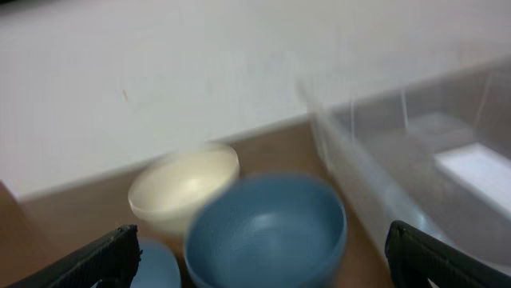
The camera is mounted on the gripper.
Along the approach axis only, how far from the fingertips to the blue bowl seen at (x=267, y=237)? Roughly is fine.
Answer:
Roughly 173mm.
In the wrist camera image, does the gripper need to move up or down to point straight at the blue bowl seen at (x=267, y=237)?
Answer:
Down.
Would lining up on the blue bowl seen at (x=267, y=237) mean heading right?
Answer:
Yes.
